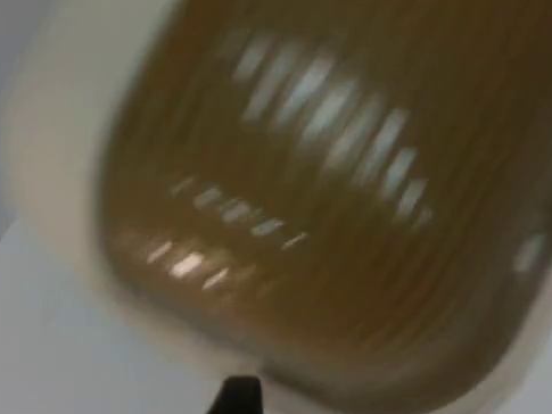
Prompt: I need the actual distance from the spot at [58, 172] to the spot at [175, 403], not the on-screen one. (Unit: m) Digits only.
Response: 0.227

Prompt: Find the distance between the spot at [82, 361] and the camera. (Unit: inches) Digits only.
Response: 19.7

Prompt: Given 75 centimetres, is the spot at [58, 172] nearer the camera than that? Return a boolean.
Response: true

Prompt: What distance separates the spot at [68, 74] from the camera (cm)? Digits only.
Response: 54.7

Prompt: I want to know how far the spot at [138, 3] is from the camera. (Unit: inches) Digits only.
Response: 21.9

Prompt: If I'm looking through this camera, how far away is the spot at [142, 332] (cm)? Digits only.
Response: 48.7

